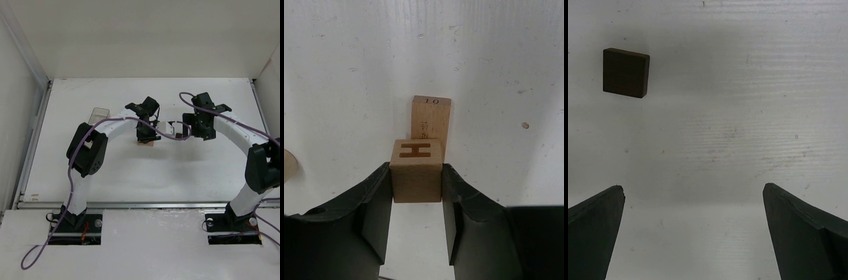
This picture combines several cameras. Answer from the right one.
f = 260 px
how far from the dark brown block at x=626, y=72 are the gripper tips right now
[cm]
Answer: about 10 centimeters
